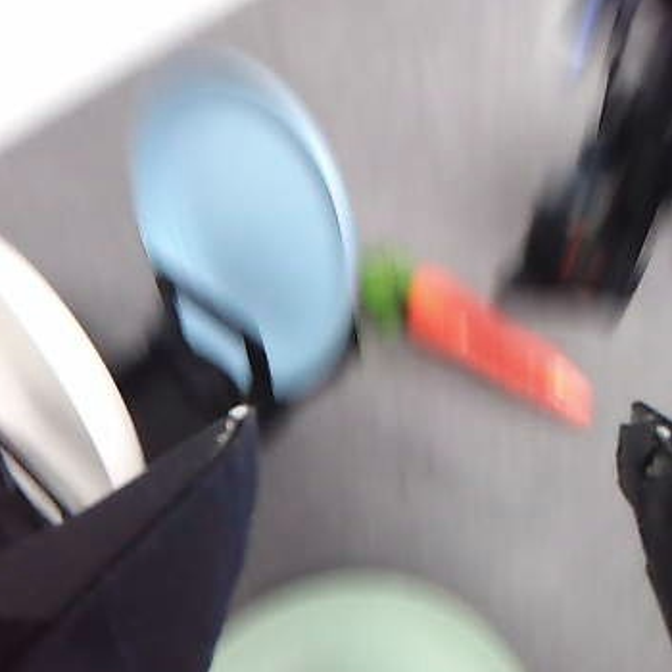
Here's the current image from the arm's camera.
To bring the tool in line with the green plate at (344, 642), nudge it left.
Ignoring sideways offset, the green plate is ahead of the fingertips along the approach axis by 25cm.
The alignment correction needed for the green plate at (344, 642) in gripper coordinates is 5cm to the left and 28cm down.
